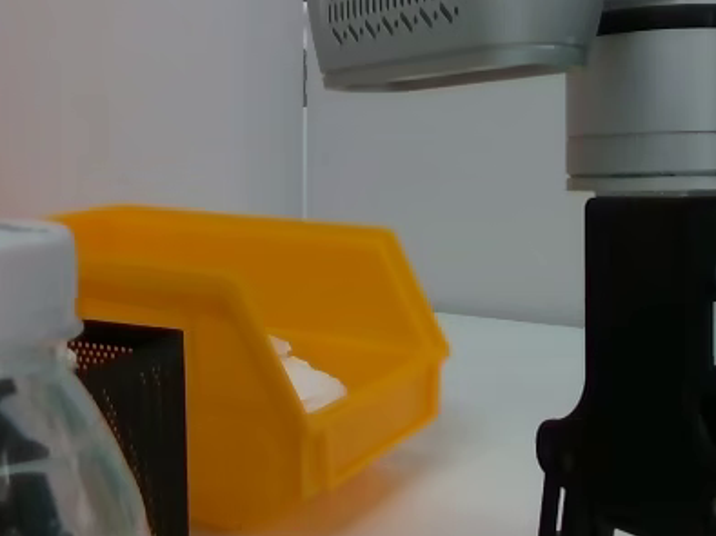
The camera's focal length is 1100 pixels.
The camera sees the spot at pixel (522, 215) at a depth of 86.7 cm.
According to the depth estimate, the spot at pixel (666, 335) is 25.8 cm from the camera.
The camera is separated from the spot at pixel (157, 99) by 75.9 cm.
